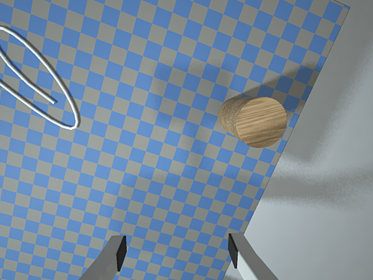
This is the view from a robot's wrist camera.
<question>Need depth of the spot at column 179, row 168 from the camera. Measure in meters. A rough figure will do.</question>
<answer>The spot at column 179, row 168 sits about 0.28 m away.</answer>
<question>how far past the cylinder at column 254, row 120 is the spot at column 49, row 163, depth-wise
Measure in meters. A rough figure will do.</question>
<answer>Looks like 0.09 m.</answer>
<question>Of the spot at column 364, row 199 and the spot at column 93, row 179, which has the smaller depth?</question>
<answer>The closer one is the spot at column 93, row 179.</answer>
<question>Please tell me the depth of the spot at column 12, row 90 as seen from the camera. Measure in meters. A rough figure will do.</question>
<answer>Estimated at 0.25 m.</answer>
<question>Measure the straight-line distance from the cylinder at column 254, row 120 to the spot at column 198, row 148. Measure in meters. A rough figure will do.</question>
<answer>Approximately 0.11 m.</answer>
